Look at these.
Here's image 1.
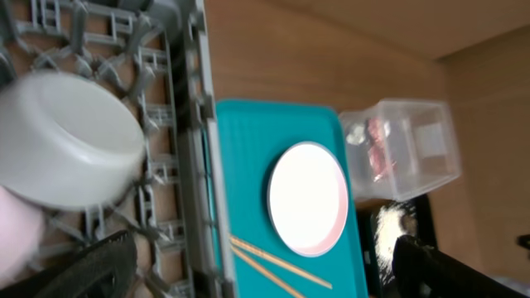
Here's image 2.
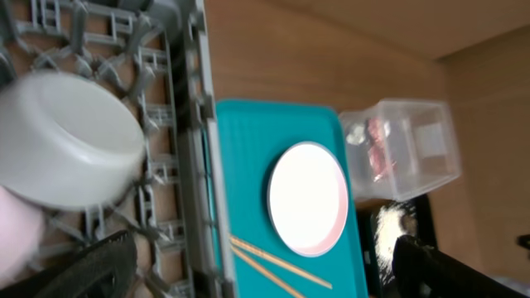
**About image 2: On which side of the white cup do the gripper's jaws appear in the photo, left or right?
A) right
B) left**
A

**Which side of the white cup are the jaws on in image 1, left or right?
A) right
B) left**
A

